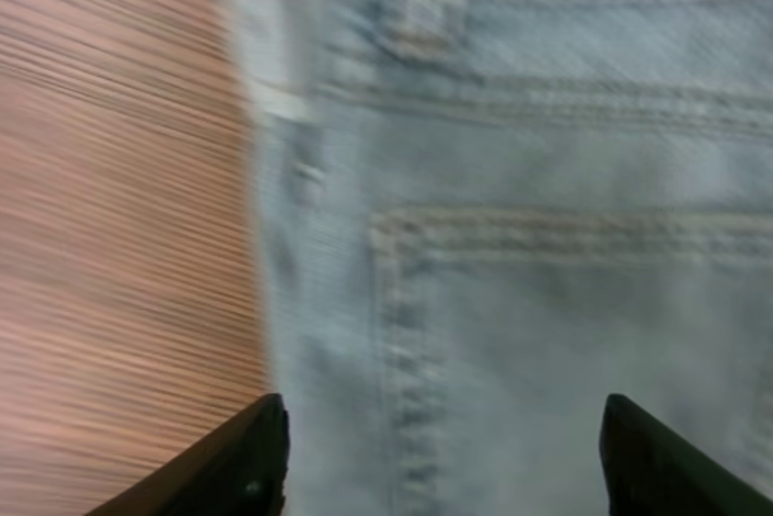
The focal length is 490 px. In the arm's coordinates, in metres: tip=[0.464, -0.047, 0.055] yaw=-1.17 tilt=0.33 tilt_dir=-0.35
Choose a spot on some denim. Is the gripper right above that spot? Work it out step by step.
Denim: at (593, 195)
Where the gripper would land: (398, 306)
Gap right in the picture: about 0.067 m
Gap up in the picture: about 0.035 m
Picture right, in the arm's axes = (cos(yaw), sin(yaw)) = (cos(-1.17), sin(-1.17)) = (0.390, -0.921)
Picture up, in the arm's axes = (-sin(yaw), cos(yaw)) = (0.921, 0.390)
Move = gap right * picture right + gap up * picture up = 0.067 * (0.390, -0.921) + 0.035 * (0.921, 0.390) = (0.058, -0.048) m
Goal = tip + move = (0.464, -0.047) + (0.058, -0.048) = (0.522, -0.095) m
Distance to move = sqrt(0.058^2 + (-0.048)^2) = 0.075 m
Lined up (within 0.02 m)? 0.075 >= 0.02, so no
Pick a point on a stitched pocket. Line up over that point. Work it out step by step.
Stitched pocket: at (554, 309)
Where the gripper would land: (398, 306)
Gap right in the picture: about 0.055 m
Gap up in the picture: about -0.005 m
Picture right, in the arm's axes = (cos(yaw), sin(yaw)) = (cos(-1.17), sin(-1.17)) = (0.390, -0.921)
Picture up, in the arm's axes = (-sin(yaw), cos(yaw)) = (0.921, 0.390)
Move = gap right * picture right + gap up * picture up = 0.055 * (0.390, -0.921) + (-0.005) * (0.921, 0.390) = (0.017, -0.053) m
Goal = tip + move = (0.464, -0.047) + (0.017, -0.053) = (0.481, -0.100) m
Distance to move = sqrt(0.017^2 + (-0.053)^2) = 0.056 m
Lined up before the move (within 0.02 m)? 0.056 >= 0.02, so no
